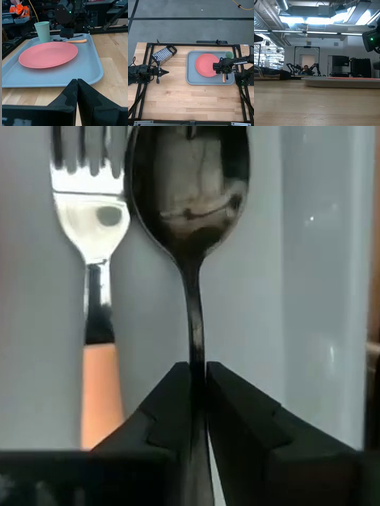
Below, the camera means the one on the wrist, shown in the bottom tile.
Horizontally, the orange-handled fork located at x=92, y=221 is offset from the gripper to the left.
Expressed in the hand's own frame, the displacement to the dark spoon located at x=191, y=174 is 0.004 m left, 0.059 m up and 0.007 m forward.
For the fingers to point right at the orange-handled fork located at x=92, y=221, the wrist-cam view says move up.
